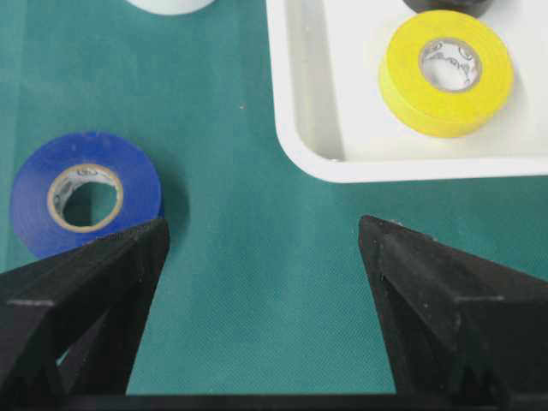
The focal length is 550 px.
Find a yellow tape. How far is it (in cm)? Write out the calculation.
Location: (437, 111)
Edges: (388, 50), (505, 100)
Apparent size = √((505 - 388)² + (100 - 50)²) = 127 px
True size ≈ 7.2 cm
Distance from the camera = focal length × true size / apparent size = 550 × 7.2 / 127 = 31.2 cm
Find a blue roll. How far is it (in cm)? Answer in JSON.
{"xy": [73, 160], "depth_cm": 28.7}
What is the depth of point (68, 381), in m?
0.117
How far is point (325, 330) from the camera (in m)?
0.283
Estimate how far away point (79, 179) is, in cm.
29.2
